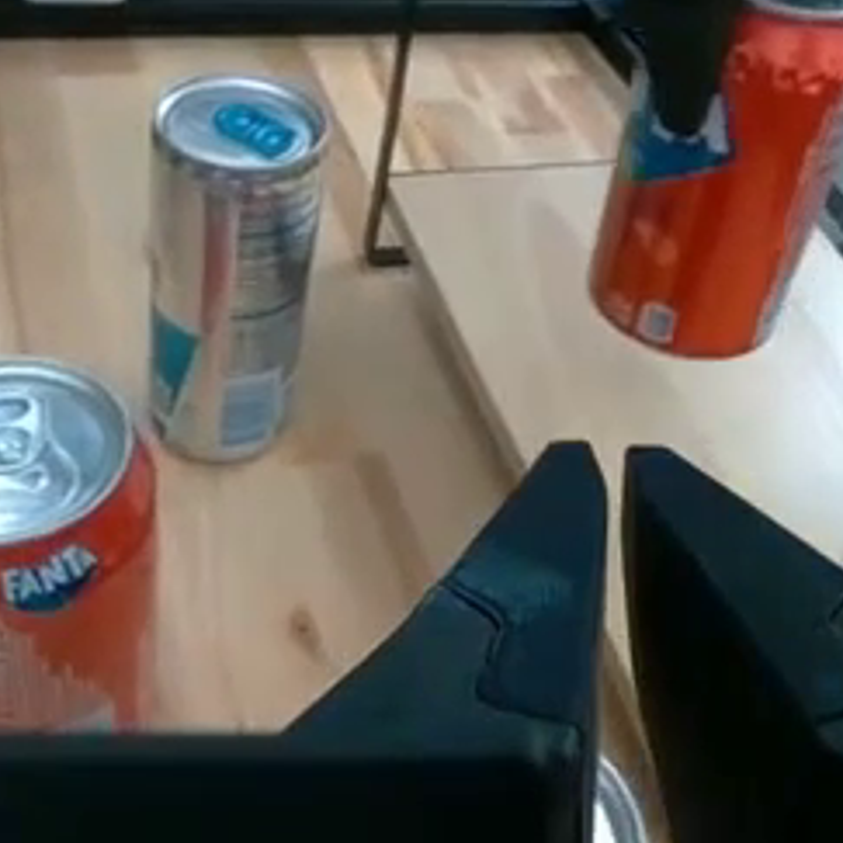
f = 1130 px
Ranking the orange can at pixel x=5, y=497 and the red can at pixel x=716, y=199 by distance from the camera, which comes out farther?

the red can

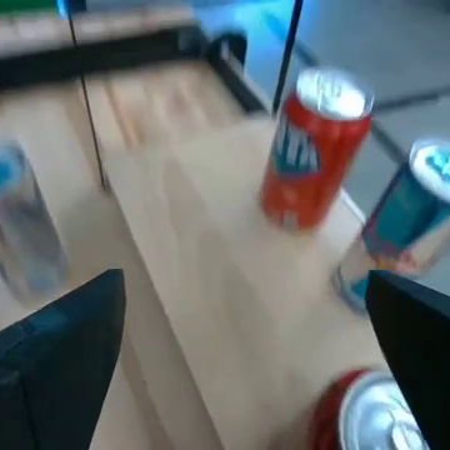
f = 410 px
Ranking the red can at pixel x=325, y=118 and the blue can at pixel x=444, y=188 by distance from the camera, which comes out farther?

the red can

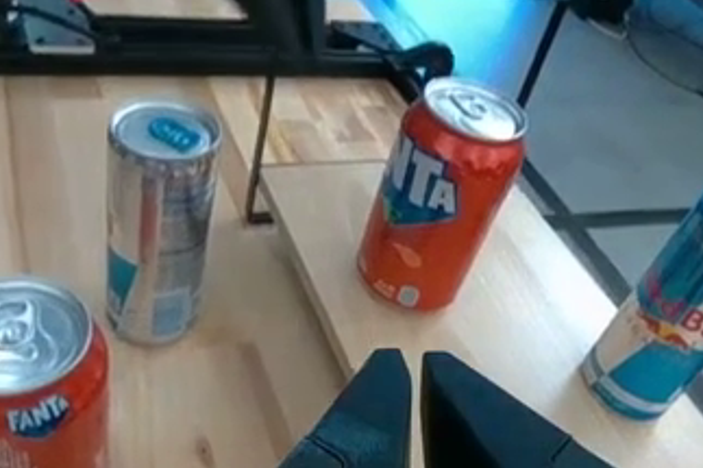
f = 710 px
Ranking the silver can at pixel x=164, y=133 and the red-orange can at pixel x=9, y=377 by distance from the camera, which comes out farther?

the silver can

